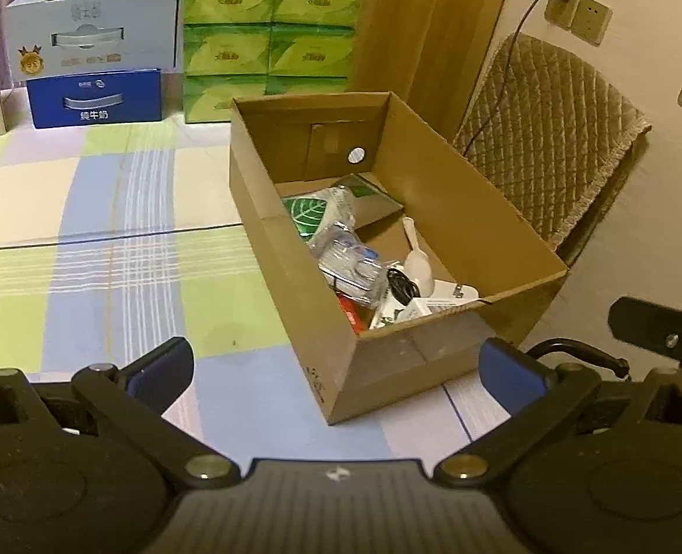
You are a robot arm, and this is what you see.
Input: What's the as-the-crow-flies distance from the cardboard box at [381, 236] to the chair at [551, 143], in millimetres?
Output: 500
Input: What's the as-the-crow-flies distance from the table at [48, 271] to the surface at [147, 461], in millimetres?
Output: 440
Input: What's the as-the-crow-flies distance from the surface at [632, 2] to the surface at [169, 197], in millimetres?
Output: 876
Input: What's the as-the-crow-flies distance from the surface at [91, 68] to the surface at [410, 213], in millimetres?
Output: 512
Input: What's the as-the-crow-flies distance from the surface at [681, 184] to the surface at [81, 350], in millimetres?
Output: 912
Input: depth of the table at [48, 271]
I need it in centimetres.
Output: 39.6
